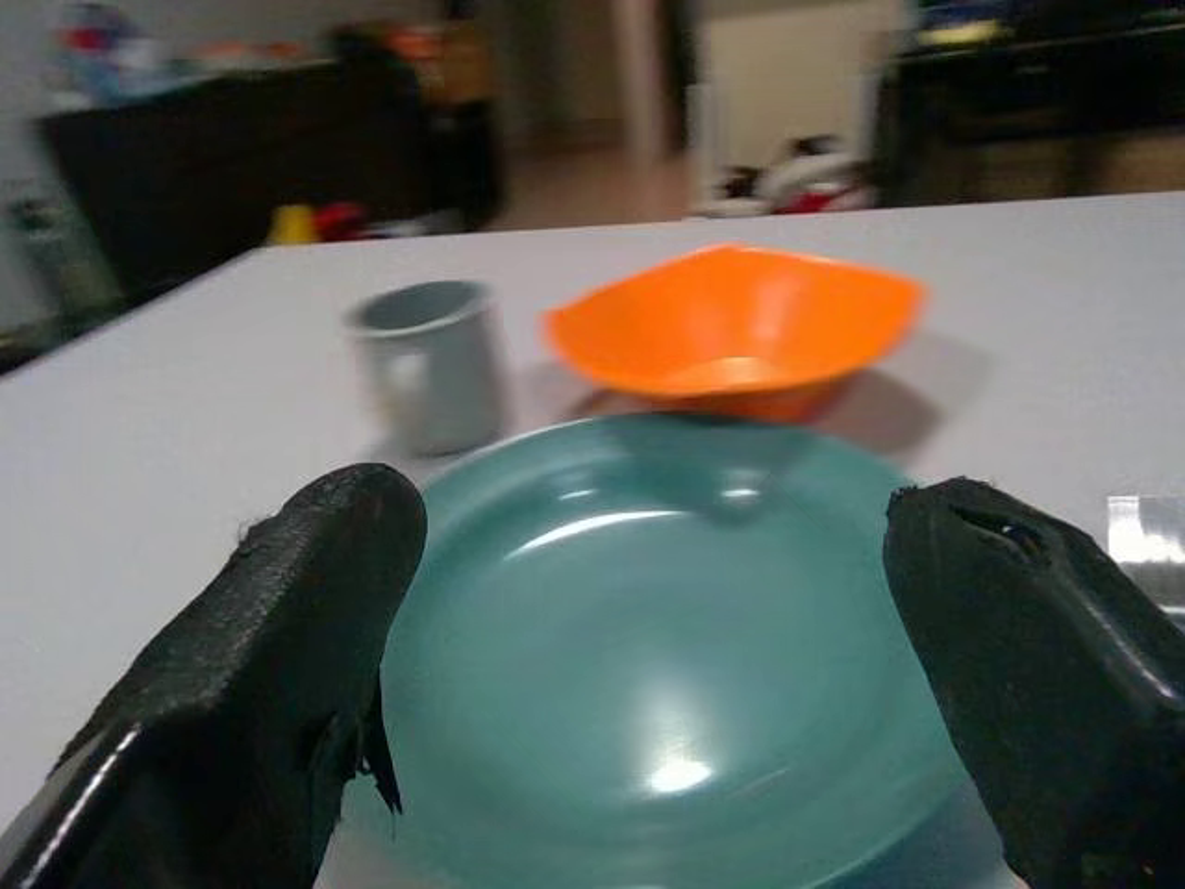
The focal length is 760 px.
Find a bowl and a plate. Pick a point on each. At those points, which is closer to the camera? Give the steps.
Bowl: at (750, 332), depth ≈ 46.2 cm
Plate: at (656, 684), depth ≈ 25.6 cm
Comparison: 25.6 < 46.2
Closer to the camera: plate
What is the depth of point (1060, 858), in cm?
6.4
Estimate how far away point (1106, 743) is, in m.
0.060
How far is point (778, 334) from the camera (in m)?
0.453
